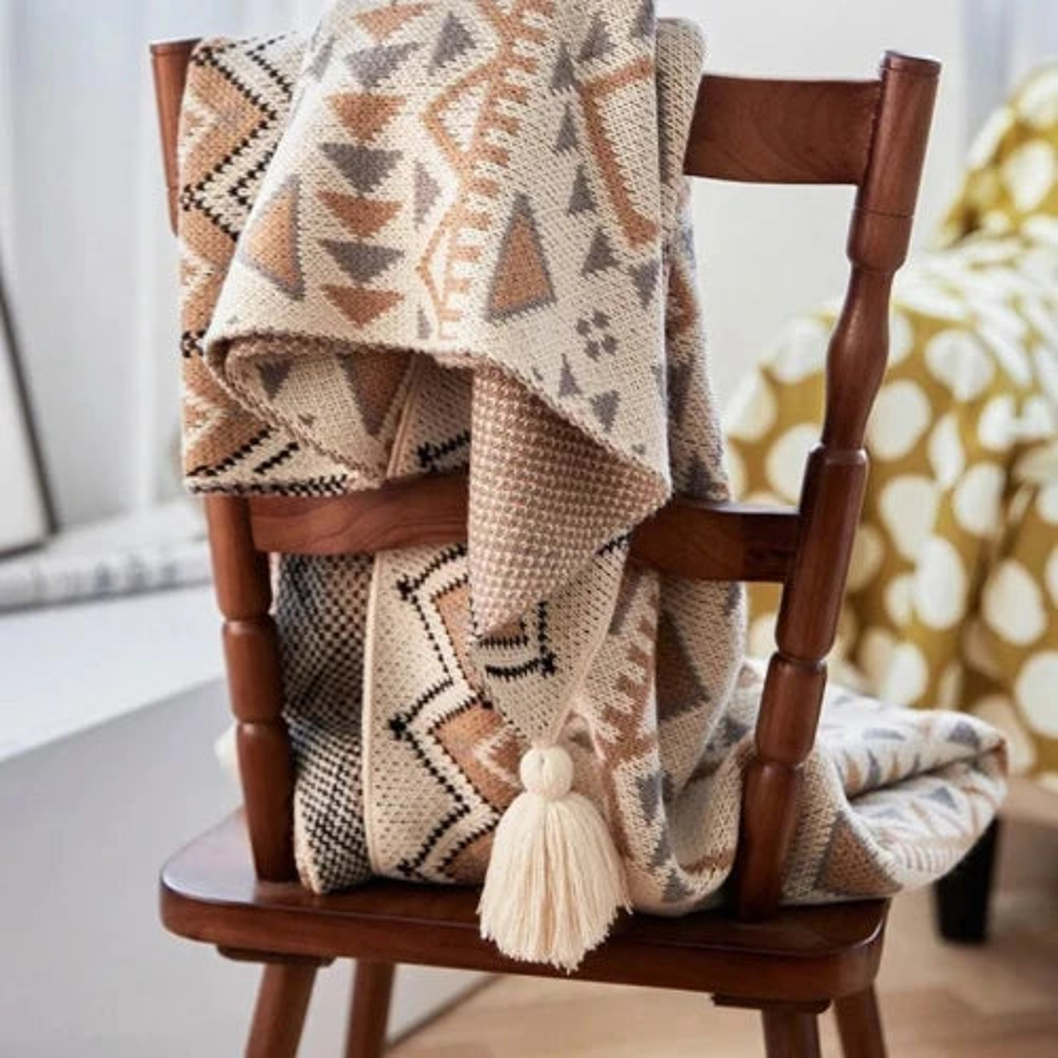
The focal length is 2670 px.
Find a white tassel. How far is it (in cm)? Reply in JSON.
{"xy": [551, 870], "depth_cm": 148.5}
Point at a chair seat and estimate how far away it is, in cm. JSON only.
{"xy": [453, 934], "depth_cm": 155.2}
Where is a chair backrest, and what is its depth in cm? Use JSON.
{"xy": [686, 530], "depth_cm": 149.1}
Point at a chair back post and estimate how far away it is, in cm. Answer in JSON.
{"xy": [832, 485], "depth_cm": 147.5}
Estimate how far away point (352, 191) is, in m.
1.398
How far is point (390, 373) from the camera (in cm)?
146.2
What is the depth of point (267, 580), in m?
1.546
